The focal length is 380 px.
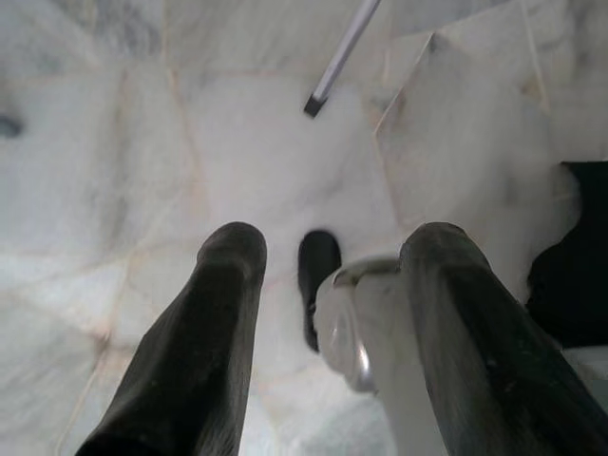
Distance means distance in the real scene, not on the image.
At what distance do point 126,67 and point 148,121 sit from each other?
87 mm

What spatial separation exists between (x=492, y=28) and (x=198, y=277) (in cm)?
73.1

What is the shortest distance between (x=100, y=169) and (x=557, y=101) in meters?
0.74

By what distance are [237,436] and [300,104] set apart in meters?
0.57

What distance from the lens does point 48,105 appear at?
1.886ft

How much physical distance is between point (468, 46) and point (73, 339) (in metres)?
0.78

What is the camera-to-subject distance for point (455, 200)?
2.027ft

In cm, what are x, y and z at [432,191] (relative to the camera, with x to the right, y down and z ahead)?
(20.7, -6.1, 61.5)

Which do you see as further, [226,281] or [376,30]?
[376,30]

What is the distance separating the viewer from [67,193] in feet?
1.90

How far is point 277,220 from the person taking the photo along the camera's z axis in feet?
1.96

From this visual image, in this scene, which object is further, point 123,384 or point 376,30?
point 376,30

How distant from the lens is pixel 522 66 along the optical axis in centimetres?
63.2

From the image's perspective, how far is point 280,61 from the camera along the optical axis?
59.5cm

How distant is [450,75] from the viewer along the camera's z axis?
62.0 cm

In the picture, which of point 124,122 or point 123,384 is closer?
point 123,384

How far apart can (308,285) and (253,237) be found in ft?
1.58

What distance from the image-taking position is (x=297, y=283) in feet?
1.96

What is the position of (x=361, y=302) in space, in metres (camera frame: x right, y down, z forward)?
(0.039, 0.050, 0.262)

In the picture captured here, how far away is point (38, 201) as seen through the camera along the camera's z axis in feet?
1.90

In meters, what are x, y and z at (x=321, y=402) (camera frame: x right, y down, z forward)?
(0.028, 0.268, 0.594)
